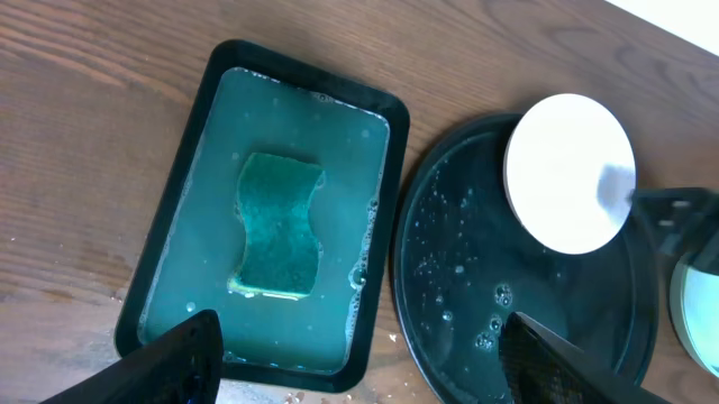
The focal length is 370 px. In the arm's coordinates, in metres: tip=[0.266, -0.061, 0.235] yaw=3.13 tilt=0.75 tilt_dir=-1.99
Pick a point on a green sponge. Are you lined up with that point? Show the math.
Green sponge: pixel (275, 271)
Going straight down, the gripper lands at: (264, 297)
Offset right in the image ≈ 0.006 m
Offset up in the image ≈ 0.022 m
Image right, in the arm's axes = (cos(yaw), sin(yaw)) = (cos(3.13), sin(3.13)) = (-1.000, 0.012)
Image up, in the arm's axes = (-sin(yaw), cos(yaw)) = (-0.012, -1.000)
Move = offset right × image right + offset up × image up = 0.006 × (-1.000, 0.012) + 0.022 × (-0.012, -1.000) = (-0.006, -0.022) m
New position = tip + move = (0.266, -0.061) + (-0.006, -0.022) = (0.260, -0.083) m
Length of the move = √((-0.006)² + (-0.022)²) = 0.023 m
Lined up (within 0.02 m)? 0.023 ≥ 0.02, so no
